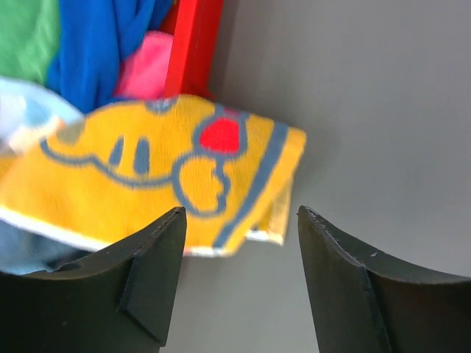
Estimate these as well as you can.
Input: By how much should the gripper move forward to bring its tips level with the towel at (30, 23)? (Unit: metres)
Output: about 0.227 metres
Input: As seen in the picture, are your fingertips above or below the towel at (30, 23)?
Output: below
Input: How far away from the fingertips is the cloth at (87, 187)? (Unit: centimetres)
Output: about 11.9 centimetres
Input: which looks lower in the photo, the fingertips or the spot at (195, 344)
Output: the spot at (195, 344)
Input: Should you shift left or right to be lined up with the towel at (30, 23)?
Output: left
